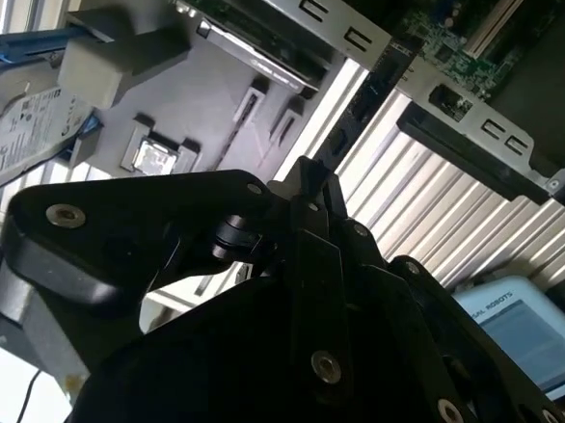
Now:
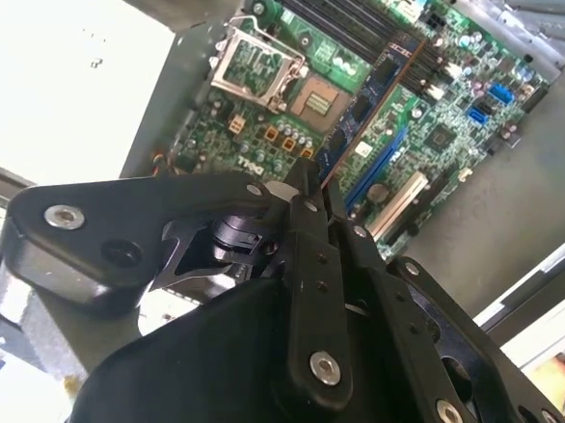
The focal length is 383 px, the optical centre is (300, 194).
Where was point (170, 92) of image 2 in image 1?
out of view
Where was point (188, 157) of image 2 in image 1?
out of view
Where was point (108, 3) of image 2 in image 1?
out of view
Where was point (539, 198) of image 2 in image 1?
out of view
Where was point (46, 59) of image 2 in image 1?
out of view
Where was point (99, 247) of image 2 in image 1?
on the gripper
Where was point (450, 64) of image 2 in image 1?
out of view
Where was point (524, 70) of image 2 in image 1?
out of view
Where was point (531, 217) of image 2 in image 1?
out of view
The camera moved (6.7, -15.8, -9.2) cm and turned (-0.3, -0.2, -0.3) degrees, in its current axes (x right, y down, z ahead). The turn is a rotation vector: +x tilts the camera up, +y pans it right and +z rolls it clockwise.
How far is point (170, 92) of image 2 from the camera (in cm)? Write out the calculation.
In image 1: out of view, so can't triangulate
Estimated depth: about 23.2 cm
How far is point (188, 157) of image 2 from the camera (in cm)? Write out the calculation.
In image 1: out of view, so can't triangulate
Estimated depth: about 35.9 cm
